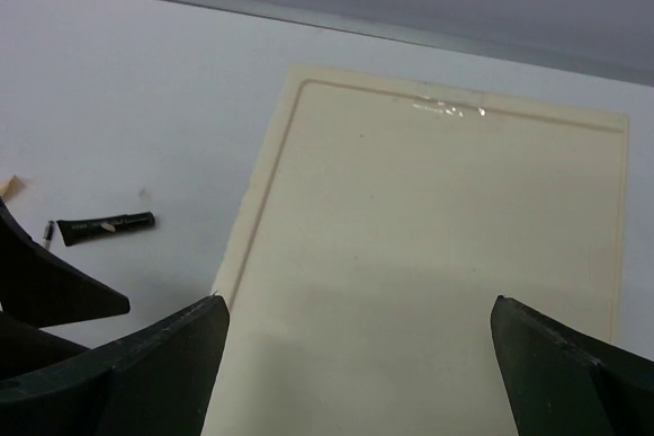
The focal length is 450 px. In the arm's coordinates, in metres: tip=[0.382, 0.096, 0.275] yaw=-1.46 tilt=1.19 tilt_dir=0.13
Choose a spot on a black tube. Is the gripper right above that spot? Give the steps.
Black tube: at (83, 229)
Spot straight below the gripper: (362, 324)
Error right in the image: about -0.305 m
Error up in the image: about 0.139 m
Image right, in the arm's axes = (cos(yaw), sin(yaw)) = (cos(-1.46), sin(-1.46)) = (0.111, -0.994)
Image up, in the arm's axes = (-sin(yaw), cos(yaw)) = (0.994, 0.111)
Move = error right * image right + error up * image up = -0.305 * (0.111, -0.994) + 0.139 * (0.994, 0.111) = (0.104, 0.319) m
Target = tip + move = (0.382, 0.096) + (0.104, 0.319) = (0.486, 0.415) m
Distance to move = sqrt(0.104^2 + 0.319^2) = 0.336 m
Lined up (within 0.02 m)? 0.336 >= 0.02, so no
